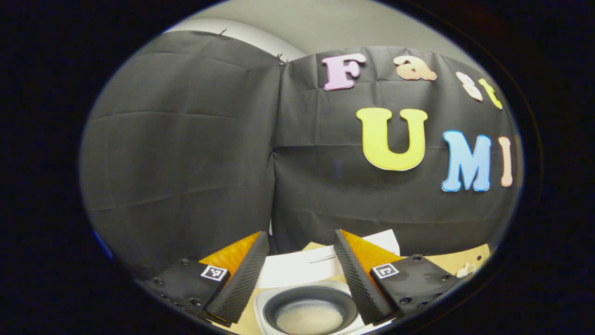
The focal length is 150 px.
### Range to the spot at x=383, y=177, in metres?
It's roughly 0.582 m from the lens.

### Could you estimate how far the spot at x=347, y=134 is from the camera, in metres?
Depth: 0.668 m.

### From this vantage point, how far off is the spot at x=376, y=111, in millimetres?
That's 580 mm.

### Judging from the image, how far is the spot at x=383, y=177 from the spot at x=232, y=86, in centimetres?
Around 93.8 cm.

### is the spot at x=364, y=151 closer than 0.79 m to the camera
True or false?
true

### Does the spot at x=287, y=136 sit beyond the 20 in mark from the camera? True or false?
true

